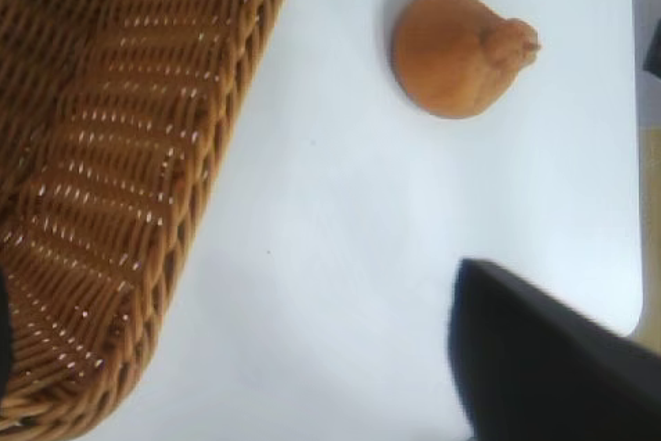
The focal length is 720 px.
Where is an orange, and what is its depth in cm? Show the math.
Location: (459, 52)
Opposite edges: (394, 21), (510, 86)
Size in pixels = sqrt((510 - 394)**2 + (86 - 21)**2) = 133 px
Physical size ~ 8.1 cm
Depth = focal length * physical size / size in pixels = 720 * 8.1 / 133 = 43.8 cm
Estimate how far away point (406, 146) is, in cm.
45.8
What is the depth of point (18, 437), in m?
0.20
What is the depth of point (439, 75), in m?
0.43
